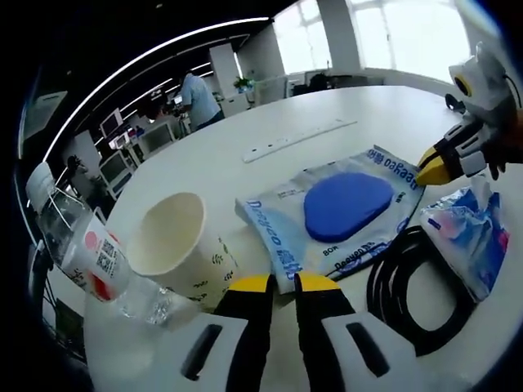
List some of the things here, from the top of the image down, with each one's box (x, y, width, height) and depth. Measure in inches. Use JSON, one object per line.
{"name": "green potted plant", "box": [234, 77, 19, 16], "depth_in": 108.3}
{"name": "white power strip", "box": [243, 119, 114, 44], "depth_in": 13.0}
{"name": "computer monitor", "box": [141, 123, 33, 31], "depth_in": 66.8}
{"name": "blue white plastic packet", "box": [235, 146, 189, 147], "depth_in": 6.7}
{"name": "blue plastic lid", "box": [304, 172, 90, 71], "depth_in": 6.4}
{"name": "white paper cup", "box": [126, 193, 113, 117], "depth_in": 4.8}
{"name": "black coiled cable", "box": [367, 226, 108, 130], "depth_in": 4.1}

